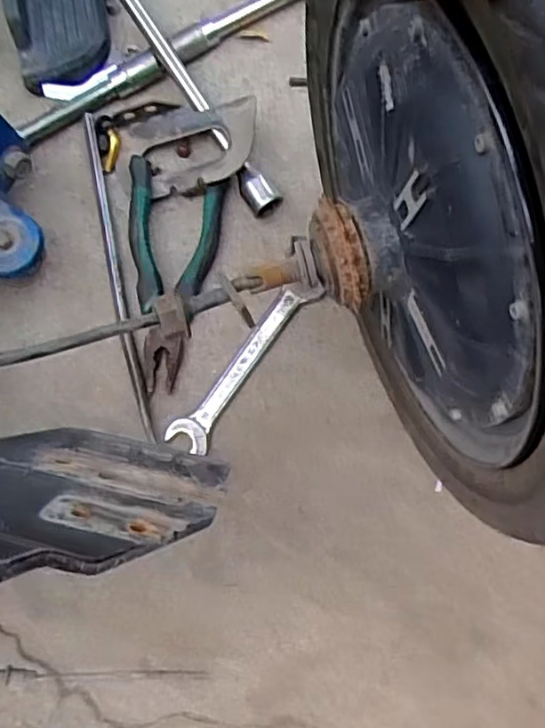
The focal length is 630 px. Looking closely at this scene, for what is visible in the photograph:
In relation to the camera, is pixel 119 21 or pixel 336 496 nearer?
pixel 336 496

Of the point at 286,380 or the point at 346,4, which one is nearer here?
the point at 346,4

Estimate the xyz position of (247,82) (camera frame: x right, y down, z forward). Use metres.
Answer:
(-0.022, -0.250, 0.551)

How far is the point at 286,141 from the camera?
1.785ft

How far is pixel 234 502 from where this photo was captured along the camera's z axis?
0.488 meters

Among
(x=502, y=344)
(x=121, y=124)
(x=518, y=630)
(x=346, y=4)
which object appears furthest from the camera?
(x=121, y=124)

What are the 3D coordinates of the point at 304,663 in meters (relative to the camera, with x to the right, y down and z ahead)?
(0.024, 0.223, 0.470)

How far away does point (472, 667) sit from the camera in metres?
0.461

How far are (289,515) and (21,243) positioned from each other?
290 mm

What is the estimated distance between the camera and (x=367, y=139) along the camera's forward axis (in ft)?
1.057

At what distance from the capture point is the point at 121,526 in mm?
203

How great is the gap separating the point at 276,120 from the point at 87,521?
43.8 cm

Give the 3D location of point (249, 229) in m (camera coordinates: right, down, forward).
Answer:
(-0.019, -0.113, 0.525)

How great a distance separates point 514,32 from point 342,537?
1.264 ft

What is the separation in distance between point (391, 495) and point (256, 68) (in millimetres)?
383

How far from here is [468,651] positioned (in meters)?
0.463

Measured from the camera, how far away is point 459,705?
0.456 metres

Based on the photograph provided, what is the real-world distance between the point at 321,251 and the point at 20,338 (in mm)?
306

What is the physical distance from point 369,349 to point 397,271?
0.569 feet

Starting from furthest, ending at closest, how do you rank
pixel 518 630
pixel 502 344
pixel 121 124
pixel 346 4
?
pixel 121 124 → pixel 518 630 → pixel 346 4 → pixel 502 344

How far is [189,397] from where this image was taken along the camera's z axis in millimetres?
505

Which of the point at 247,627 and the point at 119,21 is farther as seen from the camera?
the point at 119,21

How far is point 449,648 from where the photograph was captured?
18.27 inches
